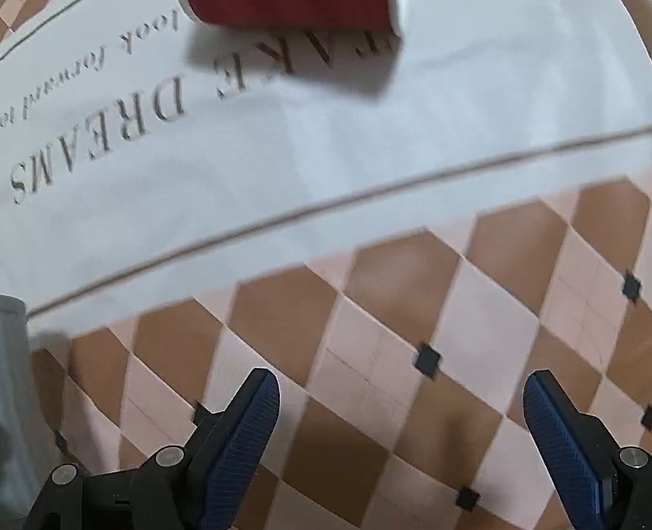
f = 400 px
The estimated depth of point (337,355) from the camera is 7.0 in.
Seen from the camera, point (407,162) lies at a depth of 6.9 in.
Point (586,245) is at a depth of 6.5 in.
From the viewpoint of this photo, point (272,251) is 7.2 in away.
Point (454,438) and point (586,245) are 4.5 in apart.
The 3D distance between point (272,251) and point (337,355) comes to 2.2 in.
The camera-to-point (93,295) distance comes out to 7.6 in.
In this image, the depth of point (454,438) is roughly 6.7 in.
